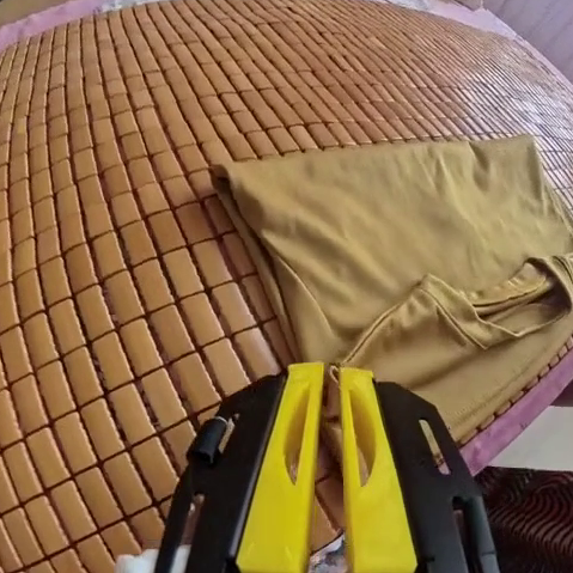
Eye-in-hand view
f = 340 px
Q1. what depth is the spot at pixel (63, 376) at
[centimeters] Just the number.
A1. 21.3

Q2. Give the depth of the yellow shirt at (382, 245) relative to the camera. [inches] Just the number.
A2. 11.9

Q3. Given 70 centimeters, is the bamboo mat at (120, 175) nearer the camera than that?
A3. yes

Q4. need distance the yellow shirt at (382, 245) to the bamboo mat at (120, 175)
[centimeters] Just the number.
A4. 25.1

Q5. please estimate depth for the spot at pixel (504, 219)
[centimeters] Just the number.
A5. 36.1

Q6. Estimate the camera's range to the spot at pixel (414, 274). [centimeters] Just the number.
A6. 29.4

